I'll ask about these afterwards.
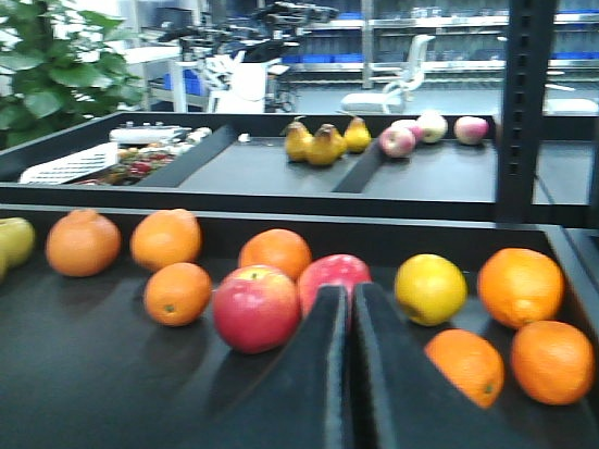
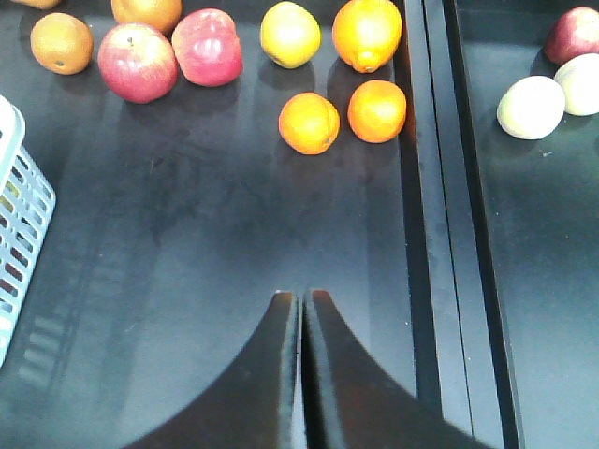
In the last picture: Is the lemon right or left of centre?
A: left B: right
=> B
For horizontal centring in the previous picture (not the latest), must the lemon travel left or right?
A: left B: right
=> A
